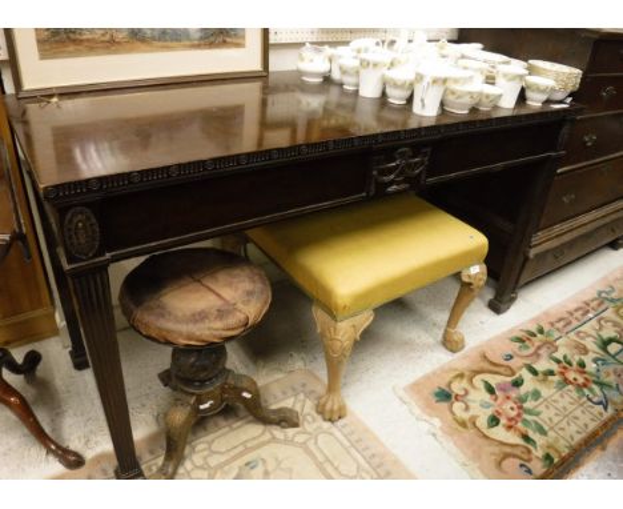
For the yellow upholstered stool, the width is 0.58m.
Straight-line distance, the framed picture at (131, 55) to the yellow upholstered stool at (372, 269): 0.86m.
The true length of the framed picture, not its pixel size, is 0.69m.
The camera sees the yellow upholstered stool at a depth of 1.94m.
